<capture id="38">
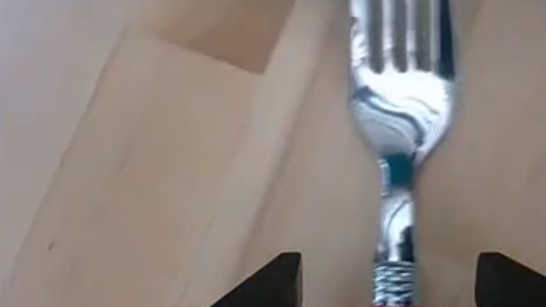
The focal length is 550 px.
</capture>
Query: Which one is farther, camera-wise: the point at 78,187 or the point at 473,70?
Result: The point at 78,187.
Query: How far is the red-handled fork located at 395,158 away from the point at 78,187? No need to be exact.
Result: 9 centimetres.
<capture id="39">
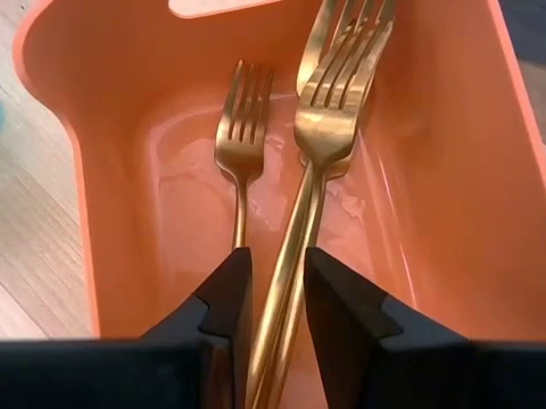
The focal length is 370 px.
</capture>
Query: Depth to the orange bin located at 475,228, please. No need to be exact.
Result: 13 centimetres.
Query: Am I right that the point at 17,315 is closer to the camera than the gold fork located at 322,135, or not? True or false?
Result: False.
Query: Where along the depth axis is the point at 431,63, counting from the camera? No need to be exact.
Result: 13 centimetres.
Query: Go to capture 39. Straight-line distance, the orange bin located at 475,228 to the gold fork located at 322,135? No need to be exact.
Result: 6 centimetres.
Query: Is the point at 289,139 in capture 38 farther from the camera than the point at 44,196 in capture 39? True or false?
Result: False.
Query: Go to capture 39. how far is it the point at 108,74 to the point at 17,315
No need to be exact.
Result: 13 centimetres.
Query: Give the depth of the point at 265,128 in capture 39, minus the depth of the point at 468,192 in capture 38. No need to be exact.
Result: 5 centimetres.
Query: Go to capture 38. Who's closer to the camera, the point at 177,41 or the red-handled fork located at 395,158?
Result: The red-handled fork located at 395,158.
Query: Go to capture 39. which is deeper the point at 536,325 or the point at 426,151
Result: The point at 426,151.
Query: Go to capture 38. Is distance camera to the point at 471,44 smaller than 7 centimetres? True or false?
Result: False.
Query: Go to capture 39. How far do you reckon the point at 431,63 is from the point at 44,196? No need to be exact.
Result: 18 centimetres.
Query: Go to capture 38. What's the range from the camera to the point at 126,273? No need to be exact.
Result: 15 centimetres.
